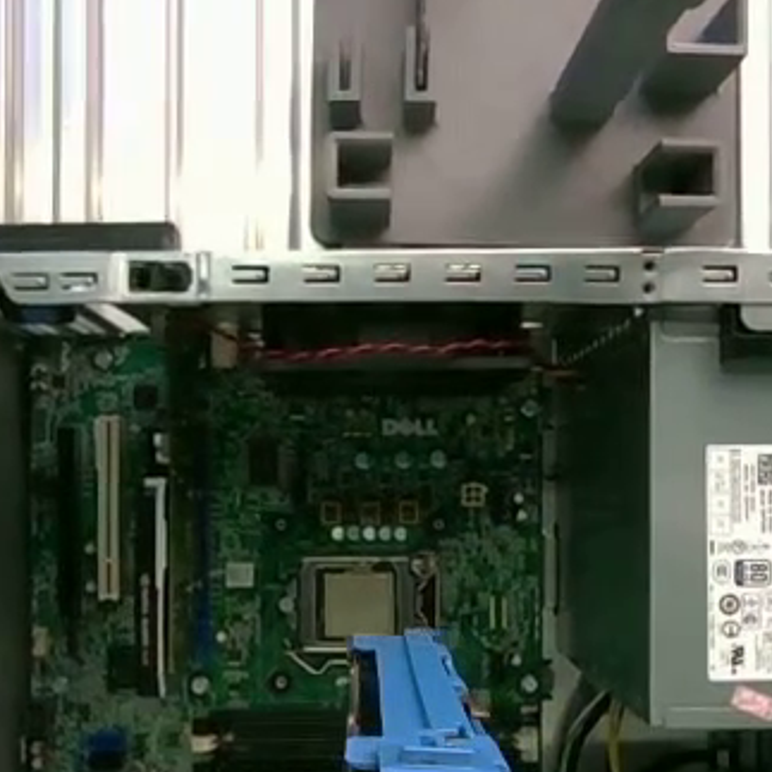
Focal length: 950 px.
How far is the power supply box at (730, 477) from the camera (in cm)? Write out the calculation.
Real size: about 13.6 cm
Endpoints: (730, 311), (730, 727)
Size in pixels = 727 - 311 = 416 px
Distance = focal length * real size / size in pixels = 950 * 13.6 / 416 = 31.1 cm
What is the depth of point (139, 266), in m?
0.294
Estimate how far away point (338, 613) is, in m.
0.446
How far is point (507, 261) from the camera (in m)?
0.295
